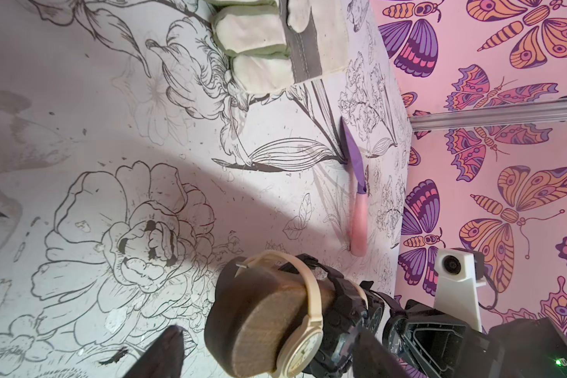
Follow the gripper's pointing line: does it get within 0.8 in of the beige watch at (302, 348)? True or false?
false
How far past the fingertips, in the pointing direction, is the beige watch at (302, 348)? Report lengths in inches. Leave out the unit.
1.1
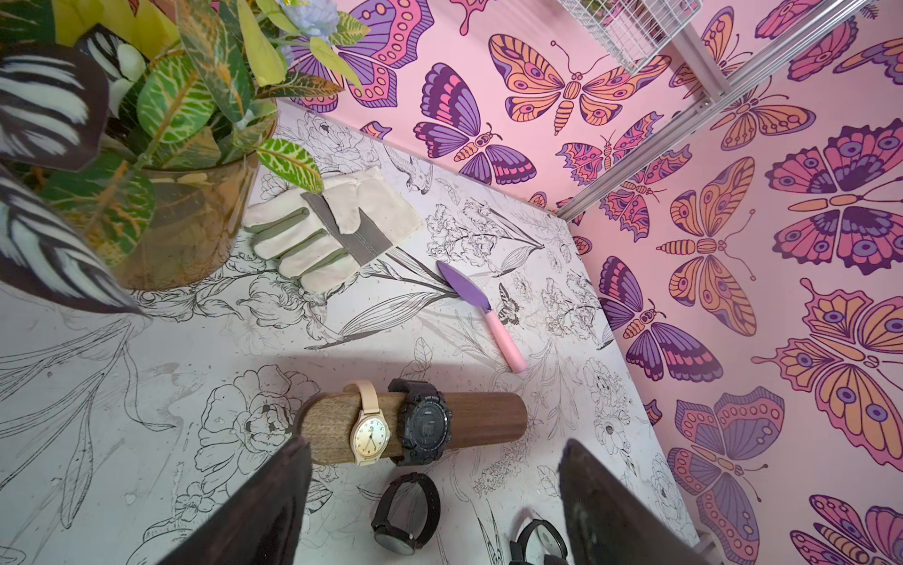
Follow the gripper's pointing line: does it get within 2 in of the cream watch at (370, 435)? True or false?
false
How far past the fingertips, in the pointing direction, is the black digital watch at (424, 430)? Report lengths in inches. Leave out the unit.
5.1
